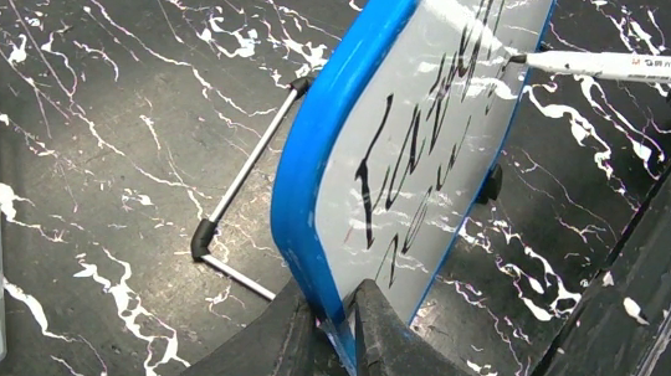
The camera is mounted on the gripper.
[request] Which way, left or right, should the whiteboard at (408,109) be dragged across the image to reach the white marker at (605,66)?
[reply] Right
[request] If the gripper moves 21 cm forward, will its fingertips undershoot the white marker at (605,66)? (Y/N)
[reply] N
[request] If the robot picked up the white marker at (605,66) and carried it to the whiteboard at (408,109), would that object end up farther from the camera or closer to it than where it started?
[reply] Closer
